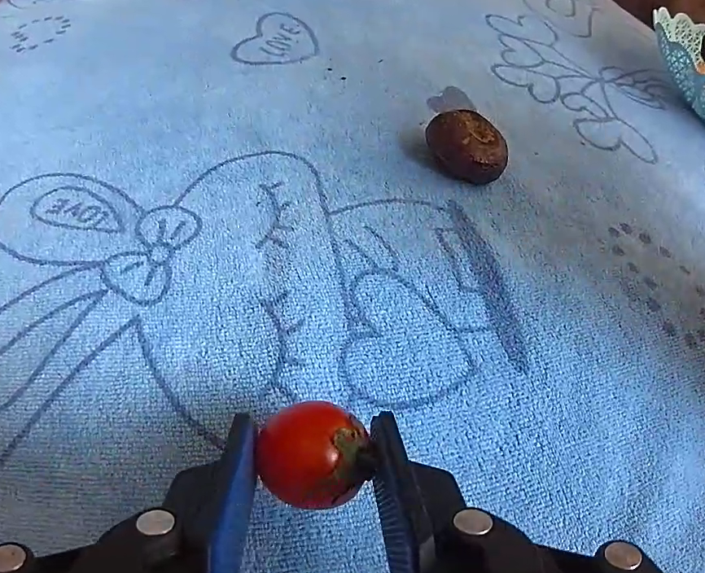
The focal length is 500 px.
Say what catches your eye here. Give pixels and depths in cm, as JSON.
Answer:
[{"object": "blue tablecloth", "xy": [156, 170], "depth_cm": 21.0}, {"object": "dark brown round fruit", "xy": [466, 146], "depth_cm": 21.7}, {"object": "small red tomato", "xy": [311, 455], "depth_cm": 10.9}]

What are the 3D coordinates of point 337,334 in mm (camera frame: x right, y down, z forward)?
(-5, 16, 165)

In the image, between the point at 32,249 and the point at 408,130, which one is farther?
the point at 408,130

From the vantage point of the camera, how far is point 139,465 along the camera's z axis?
0.13 m

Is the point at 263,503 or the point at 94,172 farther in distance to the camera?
the point at 94,172

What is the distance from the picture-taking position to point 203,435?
137 millimetres

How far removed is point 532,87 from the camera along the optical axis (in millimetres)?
310

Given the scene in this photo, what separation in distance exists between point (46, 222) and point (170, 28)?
0.657 ft

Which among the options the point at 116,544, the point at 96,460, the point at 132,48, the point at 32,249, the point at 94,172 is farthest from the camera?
the point at 132,48

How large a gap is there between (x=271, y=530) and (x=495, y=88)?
28.7cm

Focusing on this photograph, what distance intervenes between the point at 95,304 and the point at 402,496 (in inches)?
4.99

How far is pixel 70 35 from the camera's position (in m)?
0.29

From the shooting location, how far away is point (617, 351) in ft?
0.57

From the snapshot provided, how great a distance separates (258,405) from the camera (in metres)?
0.14

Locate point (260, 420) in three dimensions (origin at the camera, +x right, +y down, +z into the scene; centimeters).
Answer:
(-2.7, 3.9, 14.2)

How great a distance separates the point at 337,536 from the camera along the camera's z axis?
0.12 m

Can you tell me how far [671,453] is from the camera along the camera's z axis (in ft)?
0.48

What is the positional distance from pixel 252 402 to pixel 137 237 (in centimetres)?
8.5
